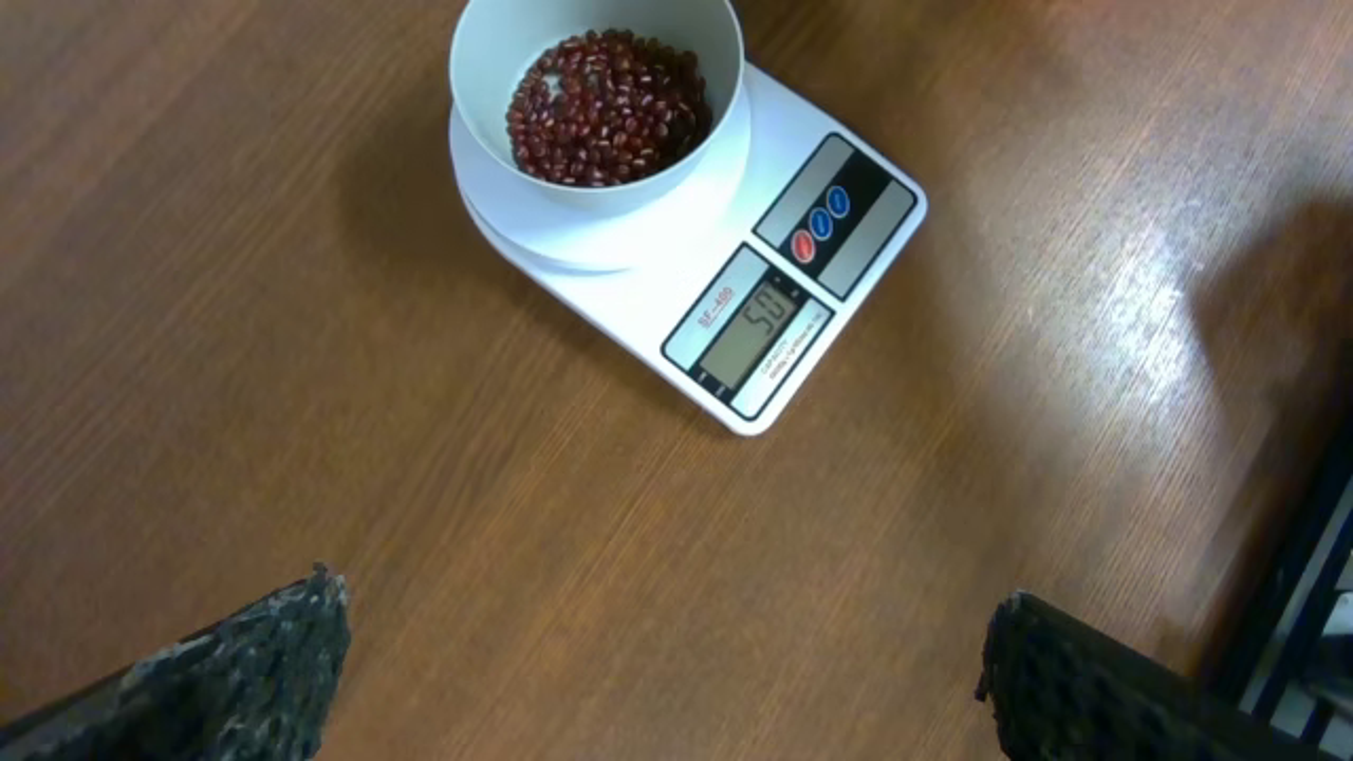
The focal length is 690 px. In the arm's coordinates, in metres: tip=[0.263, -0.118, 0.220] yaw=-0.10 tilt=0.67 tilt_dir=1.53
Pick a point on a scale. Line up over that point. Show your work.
Scale: at (721, 277)
Spot straight below the gripper: (700, 560)
Error right in the picture ≈ 0.011 m
Error up in the picture ≈ 0.131 m
Picture right, in the arm's axes = (cos(yaw), sin(yaw)) = (cos(-0.10), sin(-0.10)) = (0.995, -0.100)
Picture up, in the arm's axes = (-sin(yaw), cos(yaw)) = (0.100, 0.995)
Move = error right × picture right + error up × picture up = 0.011 × (0.995, -0.100) + 0.131 × (0.100, 0.995) = (0.024, 0.129) m
Target = tip + move = (0.263, -0.118) + (0.024, 0.129) = (0.287, 0.011) m
Distance to move = √(0.024² + 0.129²) = 0.131 m
Lined up to begin with (within 0.02 m)? 0.131 ≥ 0.02, so no
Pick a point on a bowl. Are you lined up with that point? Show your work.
Bowl: at (510, 30)
Spot straight below the gripper: (700, 560)
Error right in the picture ≈ -0.084 m
Error up in the picture ≈ 0.232 m
Picture right, in the arm's axes = (cos(yaw), sin(yaw)) = (cos(-0.10), sin(-0.10)) = (0.995, -0.100)
Picture up, in the arm's axes = (-sin(yaw), cos(yaw)) = (0.100, 0.995)
Move = error right × picture right + error up × picture up = -0.084 × (0.995, -0.100) + 0.232 × (0.100, 0.995) = (-0.060, 0.239) m
Target = tip + move = (0.263, -0.118) + (-0.060, 0.239) = (0.203, 0.121) m
Distance to move = √((-0.060)² + 0.239²) = 0.246 m
Lined up (within 0.02 m)? 0.246 ≥ 0.02, so no
